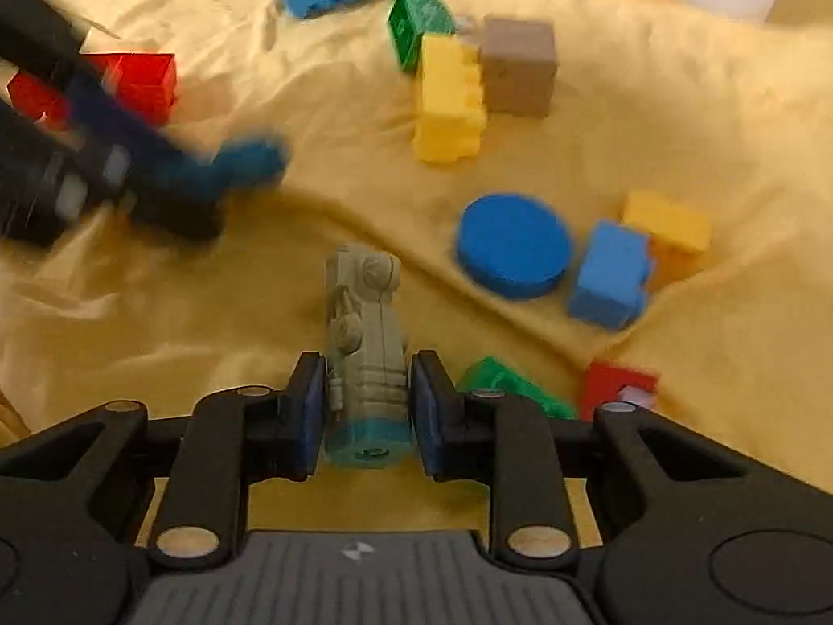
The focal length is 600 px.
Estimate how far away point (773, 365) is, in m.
0.165
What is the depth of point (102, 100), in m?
0.181
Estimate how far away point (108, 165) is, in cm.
14.6
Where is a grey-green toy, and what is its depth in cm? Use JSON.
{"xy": [363, 347], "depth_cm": 13.7}
